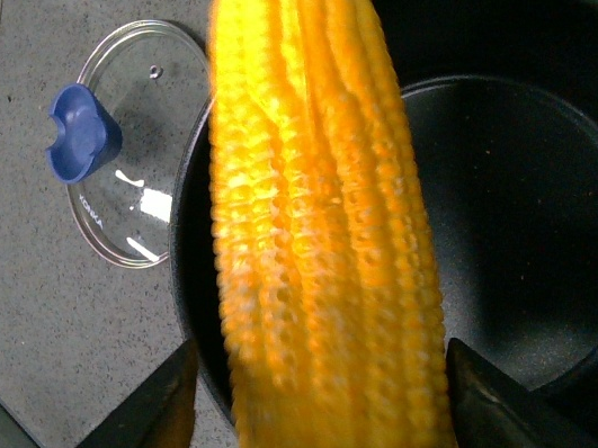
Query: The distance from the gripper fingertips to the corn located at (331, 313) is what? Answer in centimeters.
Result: 1.9
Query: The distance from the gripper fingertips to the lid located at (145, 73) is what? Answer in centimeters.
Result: 27.0
